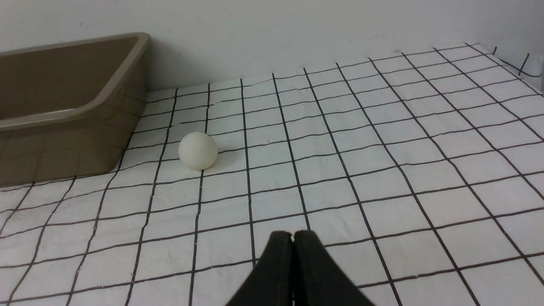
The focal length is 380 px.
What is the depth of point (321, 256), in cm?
9.7
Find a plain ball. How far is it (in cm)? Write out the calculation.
Position in the image: (198, 151)
Endpoints: (184, 136), (212, 165)
Span in pixels = √((212 - 184)² + (165 - 136)²) = 40 px
True span ≈ 4.2 cm
Depth = focal length × true span / span in pixels = 380 × 4.2 / 40 = 39.9 cm
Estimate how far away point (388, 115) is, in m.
0.45
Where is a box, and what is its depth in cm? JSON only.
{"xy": [63, 140], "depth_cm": 38.9}
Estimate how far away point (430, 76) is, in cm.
51.7
